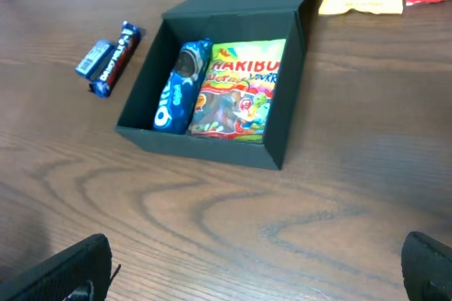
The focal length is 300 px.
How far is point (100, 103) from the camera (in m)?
0.512
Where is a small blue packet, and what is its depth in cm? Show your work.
Pixel: (187, 74)
Endpoints: (168, 80), (199, 90)
Apparent size = sqrt((199 - 168)**2 + (90 - 80)**2) = 33 px
Real size ~ 4.4 cm
Distance = focal length * real size / apparent size = 300 * 4.4 / 33 = 40.0 cm
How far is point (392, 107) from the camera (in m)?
0.360
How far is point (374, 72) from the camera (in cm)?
38.6
